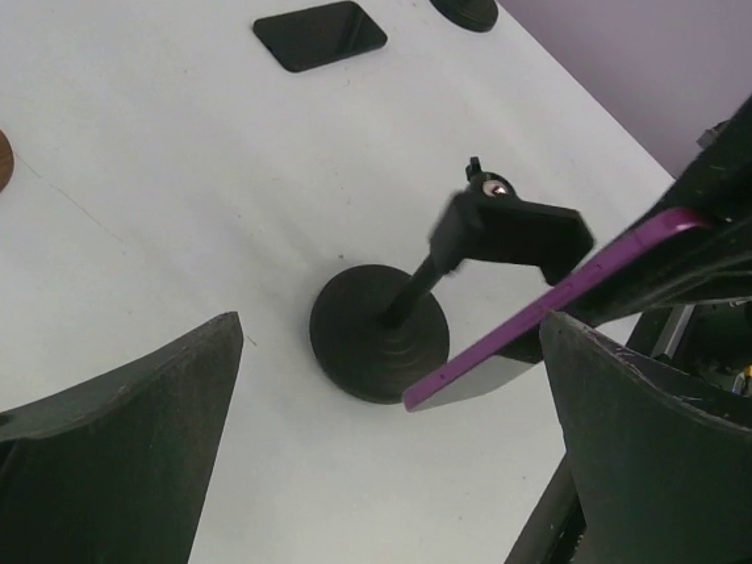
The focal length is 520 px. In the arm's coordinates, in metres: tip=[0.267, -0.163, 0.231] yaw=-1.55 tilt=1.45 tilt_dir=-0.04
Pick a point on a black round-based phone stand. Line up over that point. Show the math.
Black round-based phone stand: at (381, 347)
Going straight down, the gripper lands at: (250, 453)
Error right in the image ≈ 0.085 m
Error up in the image ≈ 0.080 m
Image right, in the arm's axes = (cos(yaw), sin(yaw)) = (cos(-1.55), sin(-1.55)) = (0.021, -1.000)
Image up, in the arm's axes = (-sin(yaw), cos(yaw)) = (1.000, 0.021)
Move = error right × image right + error up × image up = 0.085 × (0.021, -1.000) + 0.080 × (1.000, 0.021) = (0.082, -0.083) m
Goal = tip + move = (0.267, -0.163) + (0.082, -0.083) = (0.349, -0.246) m
Distance to move = √(0.082² + (-0.083)²) = 0.117 m
Already lined up (within 0.02 m)? 0.117 ≥ 0.02, so no
